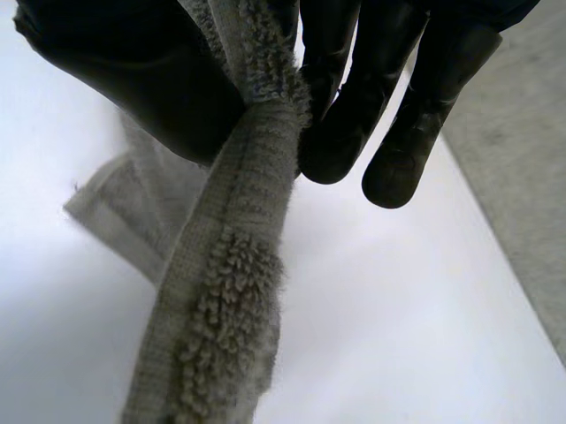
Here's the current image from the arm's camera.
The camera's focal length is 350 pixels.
I need the actual distance from point <458, 112> to point <307, 292>, not the on-screen one. -> That's roughly 47 centimeters.
quick q: point <531, 372> farther from cam than point <307, 292>? -> yes
Point <386, 347> and point <531, 372>: distance? -> About 30 centimeters.
How much distance separates the camera from point <385, 405>? -> Its depth is about 31 centimeters.
What distance is point <90, 290> from the camera at? -> It's roughly 23 centimeters from the lens.
Need the farther of point <458, 112> and point <386, 347> from the camera. -> Probably point <458, 112>.
What's the range from the camera to point <510, 374>? -> It's roughly 45 centimeters from the lens.
Checking: how far is point <90, 290> from point <510, 374>? -> 51 centimeters
